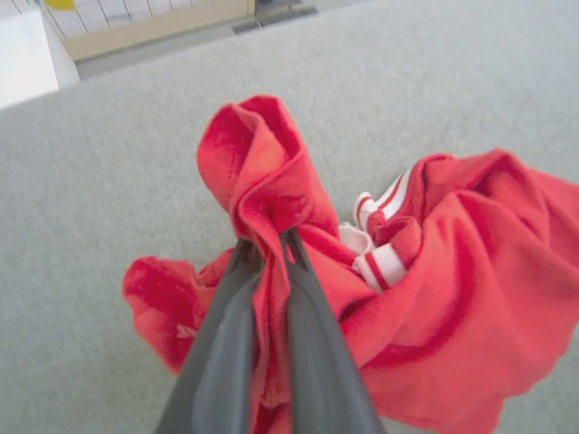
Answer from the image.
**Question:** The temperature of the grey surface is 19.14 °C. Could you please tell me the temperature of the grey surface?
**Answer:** 19.14 °C

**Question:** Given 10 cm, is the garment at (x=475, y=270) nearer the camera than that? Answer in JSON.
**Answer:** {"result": false}

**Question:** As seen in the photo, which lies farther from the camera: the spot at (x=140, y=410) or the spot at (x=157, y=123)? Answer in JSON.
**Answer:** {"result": "spot at (x=157, y=123)"}

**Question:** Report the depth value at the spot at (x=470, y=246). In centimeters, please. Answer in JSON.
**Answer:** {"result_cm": 16.1}

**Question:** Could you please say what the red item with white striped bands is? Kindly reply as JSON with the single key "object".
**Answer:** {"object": "garment"}

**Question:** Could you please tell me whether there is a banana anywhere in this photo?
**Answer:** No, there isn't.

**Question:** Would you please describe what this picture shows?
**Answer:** A gripper is positioned at a crumpled red garment with white, red-striped bands, lying on a plain grey surface, with part of a grid-patterned panel visible at the top left.

